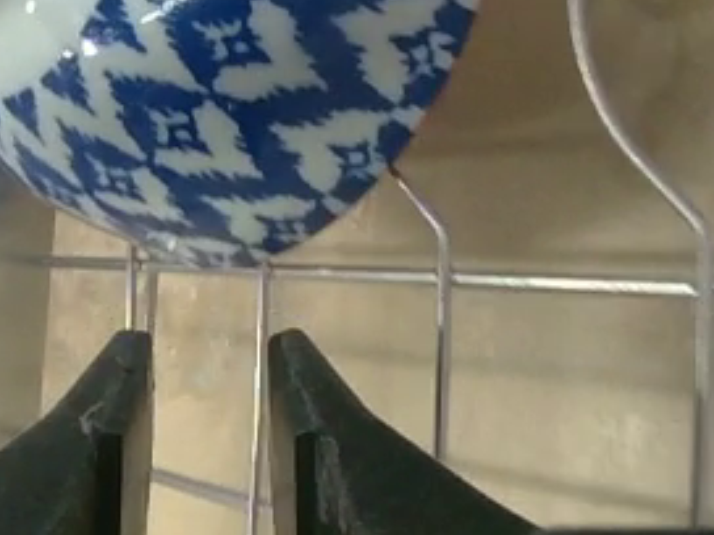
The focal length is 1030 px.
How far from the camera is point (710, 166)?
17.7 cm

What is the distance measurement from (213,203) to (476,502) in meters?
0.079

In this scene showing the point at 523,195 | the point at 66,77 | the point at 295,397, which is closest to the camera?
the point at 295,397

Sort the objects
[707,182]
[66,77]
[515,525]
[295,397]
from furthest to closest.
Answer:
[707,182] > [66,77] > [295,397] > [515,525]

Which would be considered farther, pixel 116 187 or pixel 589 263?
pixel 589 263

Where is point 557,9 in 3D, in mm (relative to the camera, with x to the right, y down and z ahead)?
(37, -48, 198)

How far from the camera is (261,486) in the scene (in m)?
0.243

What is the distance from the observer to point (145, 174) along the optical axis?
0.148 metres

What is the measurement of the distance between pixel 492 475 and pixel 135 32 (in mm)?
112

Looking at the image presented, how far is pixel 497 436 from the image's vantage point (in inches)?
7.92

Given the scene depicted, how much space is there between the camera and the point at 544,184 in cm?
19.8

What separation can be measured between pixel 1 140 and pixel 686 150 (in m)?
0.113

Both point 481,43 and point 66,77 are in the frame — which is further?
point 481,43

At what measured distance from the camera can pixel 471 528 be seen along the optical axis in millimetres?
81

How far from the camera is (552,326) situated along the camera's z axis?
7.66 inches

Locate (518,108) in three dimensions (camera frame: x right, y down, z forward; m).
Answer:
(0.030, -0.030, 0.202)

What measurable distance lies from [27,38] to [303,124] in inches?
1.60

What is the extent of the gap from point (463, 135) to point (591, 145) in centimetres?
2.8

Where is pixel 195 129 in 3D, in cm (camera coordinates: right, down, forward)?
(-2.3, -1.9, 14.1)

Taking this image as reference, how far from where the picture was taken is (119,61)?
13.6 centimetres

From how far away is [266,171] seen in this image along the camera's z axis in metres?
0.149

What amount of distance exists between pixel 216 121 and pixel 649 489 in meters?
0.097
